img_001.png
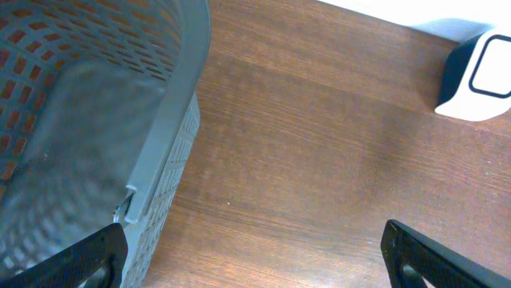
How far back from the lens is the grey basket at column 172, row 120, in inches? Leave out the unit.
6.2
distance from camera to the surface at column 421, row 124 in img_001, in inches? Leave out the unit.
18.0
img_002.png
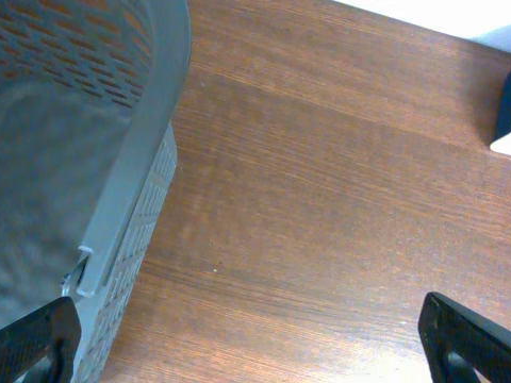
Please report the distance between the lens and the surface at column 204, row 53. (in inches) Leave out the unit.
18.0
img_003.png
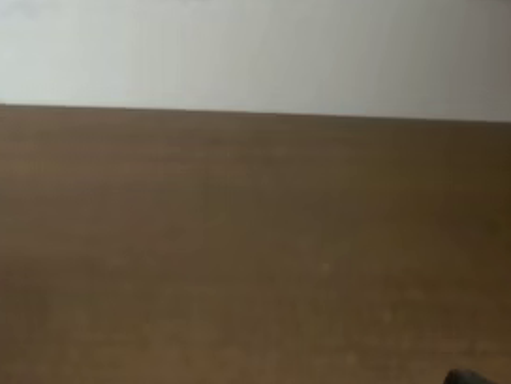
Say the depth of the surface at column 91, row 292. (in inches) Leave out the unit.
14.3
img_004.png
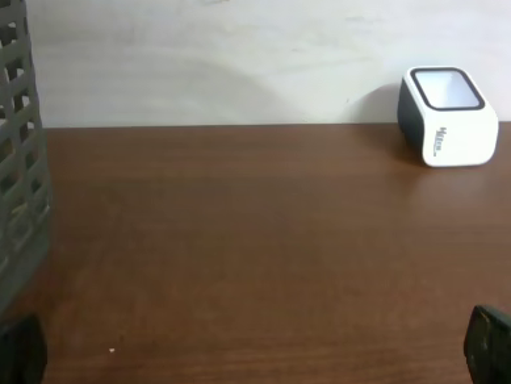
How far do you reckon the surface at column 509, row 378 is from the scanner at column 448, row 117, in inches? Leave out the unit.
17.9
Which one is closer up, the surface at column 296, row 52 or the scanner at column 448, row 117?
scanner at column 448, row 117
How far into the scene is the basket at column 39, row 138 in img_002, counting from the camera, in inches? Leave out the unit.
16.3
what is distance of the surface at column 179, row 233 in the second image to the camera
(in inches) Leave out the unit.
17.1
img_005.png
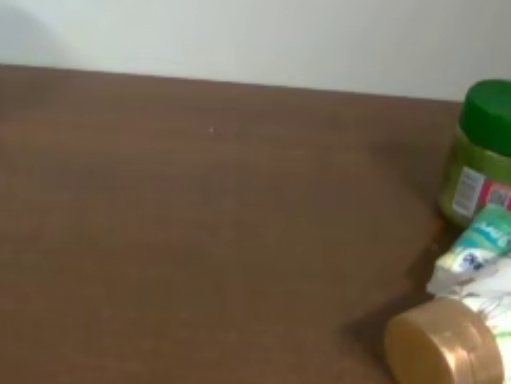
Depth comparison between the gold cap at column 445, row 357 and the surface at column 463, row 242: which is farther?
surface at column 463, row 242
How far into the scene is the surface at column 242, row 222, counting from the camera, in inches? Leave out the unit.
17.2
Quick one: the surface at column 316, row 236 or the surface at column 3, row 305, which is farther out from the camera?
surface at column 316, row 236
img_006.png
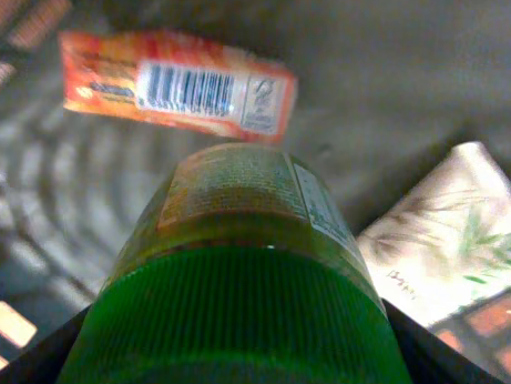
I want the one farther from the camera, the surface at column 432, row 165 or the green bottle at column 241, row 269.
surface at column 432, row 165
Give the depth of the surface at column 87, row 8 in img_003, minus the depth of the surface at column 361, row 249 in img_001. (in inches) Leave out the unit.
4.9
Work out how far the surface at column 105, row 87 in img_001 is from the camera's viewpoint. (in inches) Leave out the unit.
16.5
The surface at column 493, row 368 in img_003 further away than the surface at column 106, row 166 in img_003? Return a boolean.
false
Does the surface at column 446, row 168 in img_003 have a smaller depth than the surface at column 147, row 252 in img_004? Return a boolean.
false
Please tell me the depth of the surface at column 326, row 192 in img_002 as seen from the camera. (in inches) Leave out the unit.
17.6
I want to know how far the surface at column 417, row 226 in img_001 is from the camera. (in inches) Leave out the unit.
17.4
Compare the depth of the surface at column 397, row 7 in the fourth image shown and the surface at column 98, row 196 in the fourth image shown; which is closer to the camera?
surface at column 98, row 196 in the fourth image shown
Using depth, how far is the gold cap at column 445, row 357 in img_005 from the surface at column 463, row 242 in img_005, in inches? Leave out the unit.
4.3
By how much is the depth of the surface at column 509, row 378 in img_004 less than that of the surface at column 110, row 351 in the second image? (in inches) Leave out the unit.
13.3
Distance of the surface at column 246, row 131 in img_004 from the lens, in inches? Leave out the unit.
23.9
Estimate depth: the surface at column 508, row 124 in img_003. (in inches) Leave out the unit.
27.7
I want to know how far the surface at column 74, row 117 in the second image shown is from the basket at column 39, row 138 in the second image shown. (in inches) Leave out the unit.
2.0
